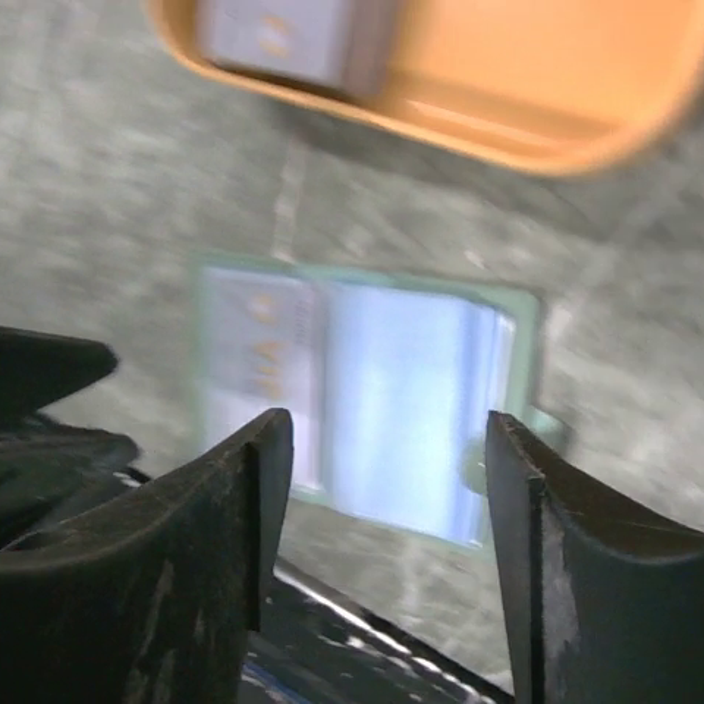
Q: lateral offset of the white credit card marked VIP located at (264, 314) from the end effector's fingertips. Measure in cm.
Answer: Left: 5.6 cm
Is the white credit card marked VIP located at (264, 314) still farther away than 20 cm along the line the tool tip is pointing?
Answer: No
